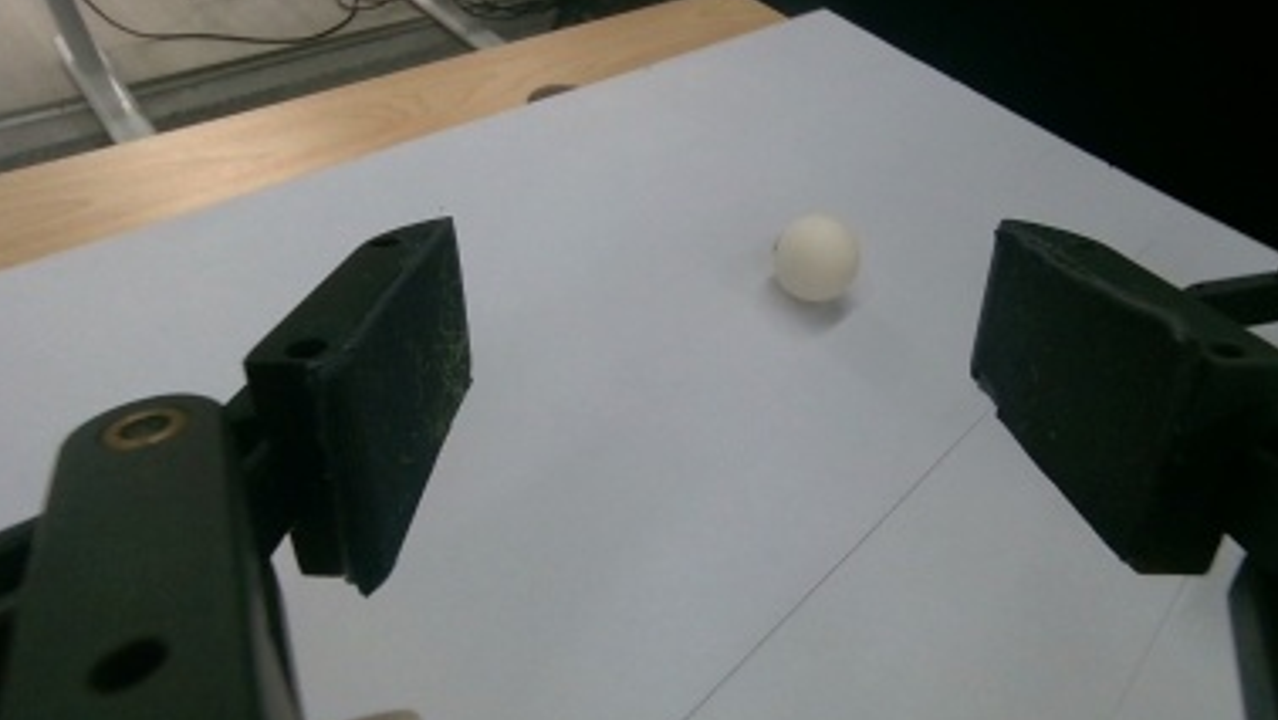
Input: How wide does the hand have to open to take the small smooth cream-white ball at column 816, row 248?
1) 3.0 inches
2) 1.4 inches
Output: 2
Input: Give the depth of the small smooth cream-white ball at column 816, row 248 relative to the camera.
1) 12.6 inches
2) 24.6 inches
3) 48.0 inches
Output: 1
